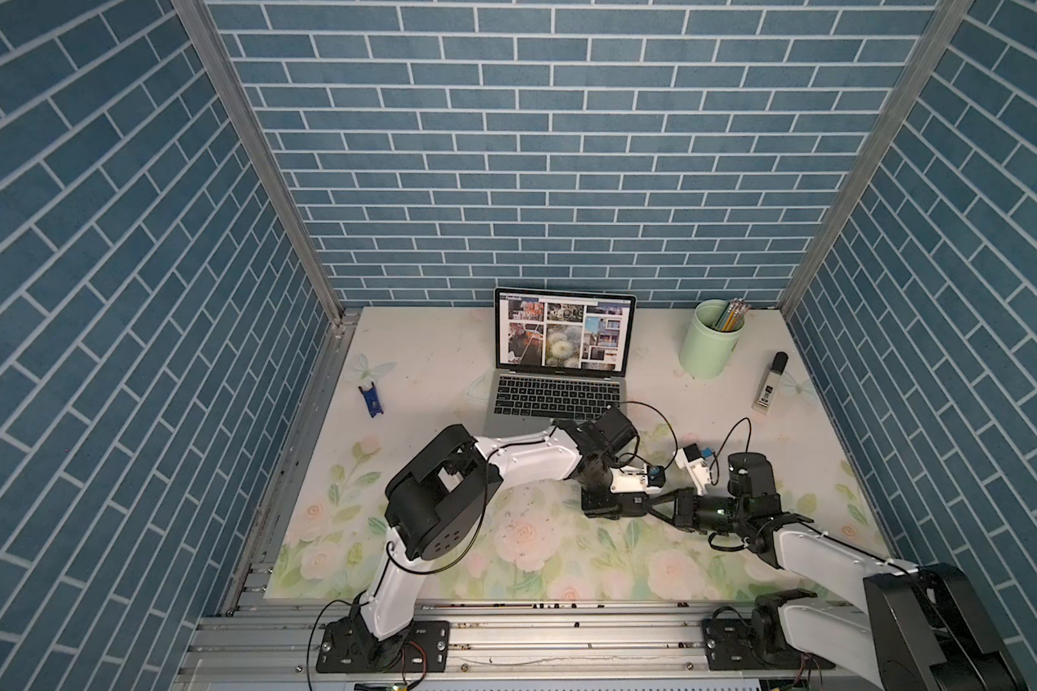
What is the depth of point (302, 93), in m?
0.854
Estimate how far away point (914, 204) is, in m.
0.844
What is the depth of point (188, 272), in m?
0.747
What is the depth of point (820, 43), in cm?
79.7
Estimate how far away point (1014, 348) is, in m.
0.662
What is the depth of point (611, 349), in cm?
105.5
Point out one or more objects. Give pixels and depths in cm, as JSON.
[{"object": "aluminium base rail", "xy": [519, 639], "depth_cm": 76.8}, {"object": "bundle of coloured pencils", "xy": [731, 317], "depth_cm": 100.5}, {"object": "mint green pencil cup", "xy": [706, 352], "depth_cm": 105.5}]
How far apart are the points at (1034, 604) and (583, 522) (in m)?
0.643
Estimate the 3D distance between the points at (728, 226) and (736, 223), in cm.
1.9
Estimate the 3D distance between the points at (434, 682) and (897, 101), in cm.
125.5
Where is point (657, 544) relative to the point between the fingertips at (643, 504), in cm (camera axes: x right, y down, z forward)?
2.8, 7.6, 1.0
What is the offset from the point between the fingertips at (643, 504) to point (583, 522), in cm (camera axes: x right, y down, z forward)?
-10.5, 4.4, 3.3
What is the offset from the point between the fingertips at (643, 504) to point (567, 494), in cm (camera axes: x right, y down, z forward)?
-13.4, 0.4, 7.1
